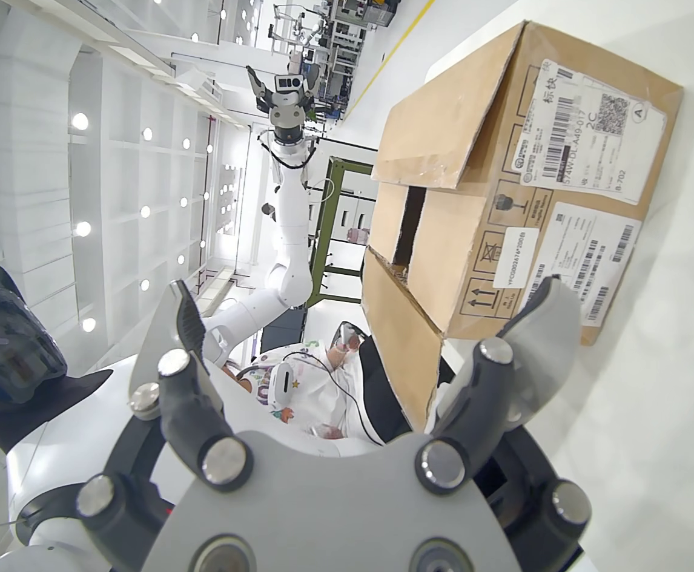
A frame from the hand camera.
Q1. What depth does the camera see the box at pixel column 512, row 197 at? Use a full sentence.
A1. The estimated depth of the box at pixel column 512, row 197 from the camera is 200 mm.

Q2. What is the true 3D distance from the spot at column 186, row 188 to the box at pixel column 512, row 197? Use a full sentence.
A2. From the spot at column 186, row 188 to the box at pixel column 512, row 197 it is 7628 mm.

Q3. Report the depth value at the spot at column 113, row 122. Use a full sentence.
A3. The distance from the camera to the spot at column 113, row 122 comes out to 4271 mm.

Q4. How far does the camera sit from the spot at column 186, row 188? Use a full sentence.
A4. The spot at column 186, row 188 is at a depth of 6409 mm.

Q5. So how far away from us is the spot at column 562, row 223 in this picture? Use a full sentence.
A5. The spot at column 562, row 223 is at a depth of 209 mm.

